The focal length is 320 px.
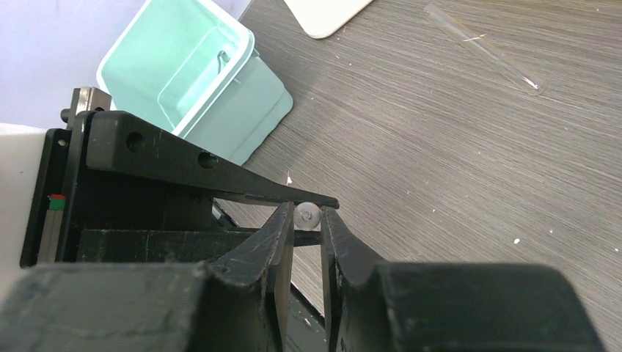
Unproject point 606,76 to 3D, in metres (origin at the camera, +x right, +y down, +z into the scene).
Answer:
(0.282, -0.096, 0.302)

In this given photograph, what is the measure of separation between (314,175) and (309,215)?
28.4 cm

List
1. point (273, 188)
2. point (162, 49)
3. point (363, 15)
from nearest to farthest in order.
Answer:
point (273, 188)
point (363, 15)
point (162, 49)

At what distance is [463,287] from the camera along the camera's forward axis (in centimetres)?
3.2

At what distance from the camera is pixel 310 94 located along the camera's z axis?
475mm

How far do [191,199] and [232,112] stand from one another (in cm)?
26.1

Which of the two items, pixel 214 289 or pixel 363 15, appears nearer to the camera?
pixel 214 289

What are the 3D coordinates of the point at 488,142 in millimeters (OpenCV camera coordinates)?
(187, -37, 336)

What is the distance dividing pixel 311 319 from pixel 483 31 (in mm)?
399

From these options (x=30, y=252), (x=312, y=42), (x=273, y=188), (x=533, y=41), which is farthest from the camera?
(x=312, y=42)

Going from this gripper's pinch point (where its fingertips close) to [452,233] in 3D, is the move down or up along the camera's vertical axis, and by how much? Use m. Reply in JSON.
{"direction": "down", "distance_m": 0.042}

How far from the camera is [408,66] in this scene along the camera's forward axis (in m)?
0.409

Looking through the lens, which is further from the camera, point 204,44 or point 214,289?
point 204,44

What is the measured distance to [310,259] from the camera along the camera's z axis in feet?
1.304

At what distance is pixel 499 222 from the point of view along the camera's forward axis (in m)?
0.311

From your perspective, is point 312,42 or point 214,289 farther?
point 312,42

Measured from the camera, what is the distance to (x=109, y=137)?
110 mm

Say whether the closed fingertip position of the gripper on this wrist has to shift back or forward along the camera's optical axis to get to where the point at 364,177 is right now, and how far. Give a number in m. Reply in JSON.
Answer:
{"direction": "forward", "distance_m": 0.244}

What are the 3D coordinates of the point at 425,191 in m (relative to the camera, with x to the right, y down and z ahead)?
(0.125, 0.016, 0.354)

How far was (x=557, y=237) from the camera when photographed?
11.22 inches

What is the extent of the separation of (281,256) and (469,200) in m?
0.297

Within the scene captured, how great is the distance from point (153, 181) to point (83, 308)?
4.28 inches

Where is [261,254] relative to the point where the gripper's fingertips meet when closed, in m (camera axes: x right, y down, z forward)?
(-0.011, 0.004, -0.063)

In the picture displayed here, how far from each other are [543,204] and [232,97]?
0.348 m

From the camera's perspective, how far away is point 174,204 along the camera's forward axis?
0.151 meters

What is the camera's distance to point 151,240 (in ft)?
0.398

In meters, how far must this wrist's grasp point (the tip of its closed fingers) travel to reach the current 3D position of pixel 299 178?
0.292
